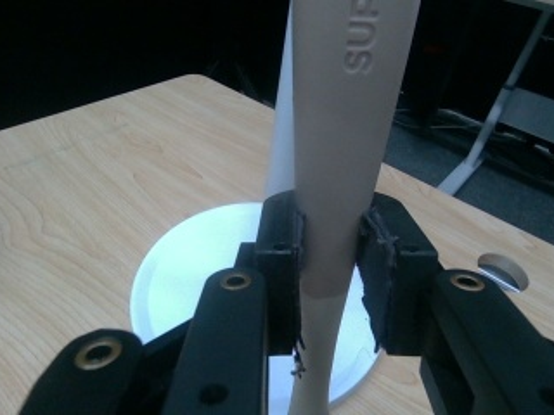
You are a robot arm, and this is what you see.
Input: Give a pixel on the beige handle, and its distance along the optical axis in centimeters. Answer unknown if you can't see it.
Output: (341, 173), 8.0 centimetres
Input: What's the camera's distance to point (270, 265) in centimeters? Tell me briefly.
Output: 7.5 centimetres, roughly.
Input: Depth to point (393, 246), please. Report lengths in centimeters. Tell me briefly.
Output: That's 7.6 centimetres.
